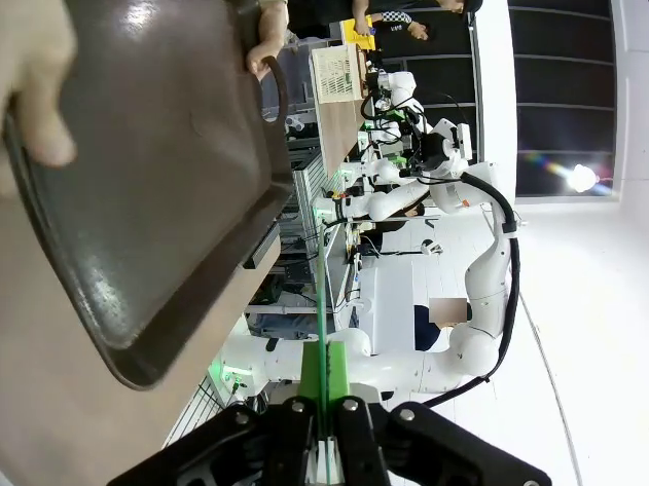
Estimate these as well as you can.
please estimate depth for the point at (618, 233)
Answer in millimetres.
4339 millimetres or so.

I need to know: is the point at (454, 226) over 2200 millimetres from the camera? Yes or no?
yes

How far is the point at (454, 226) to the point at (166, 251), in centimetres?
Around 554.8 centimetres, point to point.

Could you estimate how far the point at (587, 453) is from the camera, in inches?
I'd estimate 85.5 inches.

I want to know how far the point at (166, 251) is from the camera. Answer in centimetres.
About 30.8 centimetres.

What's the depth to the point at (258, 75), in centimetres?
The depth is 47.3 centimetres.

